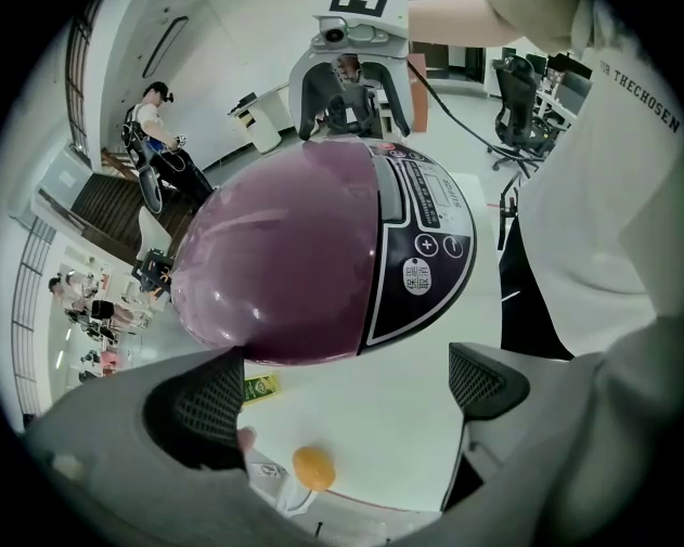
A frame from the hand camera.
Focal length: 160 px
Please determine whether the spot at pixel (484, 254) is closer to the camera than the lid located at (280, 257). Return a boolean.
False
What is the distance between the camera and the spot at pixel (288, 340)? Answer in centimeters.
Somewhere near 8 centimeters.
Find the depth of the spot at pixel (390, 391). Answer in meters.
Approximately 0.24 meters.
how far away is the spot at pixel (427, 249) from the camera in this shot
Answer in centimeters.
Close to 9 centimeters.
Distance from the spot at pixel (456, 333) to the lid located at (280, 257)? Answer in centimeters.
Approximately 30 centimeters.
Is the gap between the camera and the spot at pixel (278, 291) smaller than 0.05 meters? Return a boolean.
False
